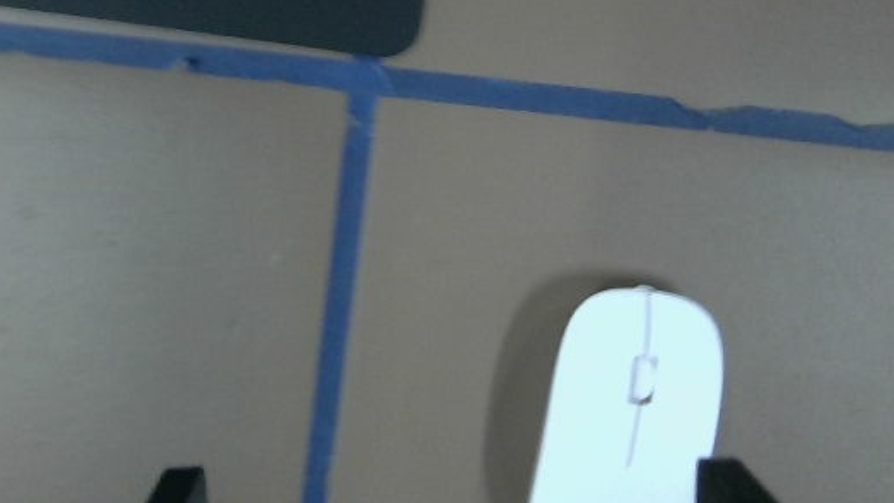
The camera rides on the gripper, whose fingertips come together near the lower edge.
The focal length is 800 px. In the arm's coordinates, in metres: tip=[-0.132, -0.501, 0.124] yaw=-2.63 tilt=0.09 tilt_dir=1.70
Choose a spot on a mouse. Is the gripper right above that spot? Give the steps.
Mouse: pixel (637, 379)
Going straight down, the gripper lands at: (431, 283)
Gap right in the image ≈ 0.072 m
Gap up in the image ≈ -0.035 m
Image right, in the arm's axes = (cos(yaw), sin(yaw)) = (cos(-2.63), sin(-2.63)) = (-0.872, -0.490)
Image up, in the arm's axes = (-sin(yaw), cos(yaw)) = (0.490, -0.872)
Move = gap right · image right + gap up · image up = 0.072 · (-0.872, -0.490) + (-0.035) · (0.490, -0.872) = (-0.080, -0.005) m
New position = tip + move = (-0.132, -0.501) + (-0.080, -0.005) = (-0.212, -0.506) m
Distance to move = √((-0.080)² + (-0.005)²) = 0.080 m
Lined up (within 0.02 m)? 0.080 ≥ 0.02, so no
